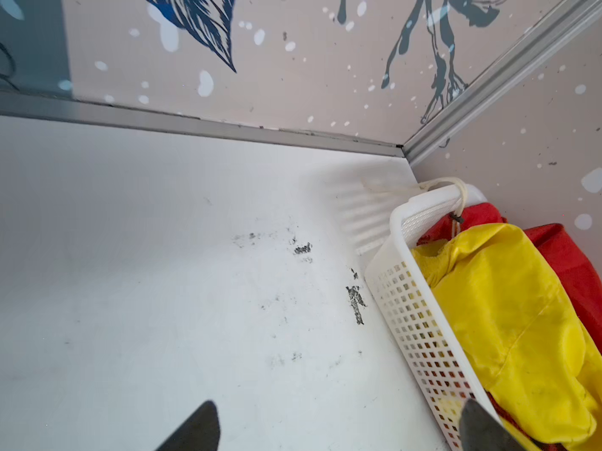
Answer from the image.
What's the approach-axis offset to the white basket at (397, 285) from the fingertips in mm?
200

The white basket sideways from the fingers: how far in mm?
68 right

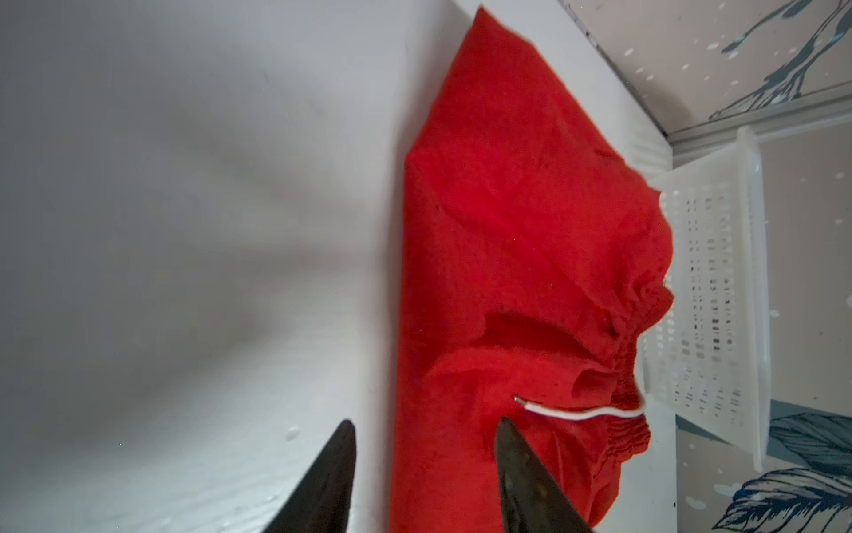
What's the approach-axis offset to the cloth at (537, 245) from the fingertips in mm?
113

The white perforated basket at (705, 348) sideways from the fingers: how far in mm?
323 right

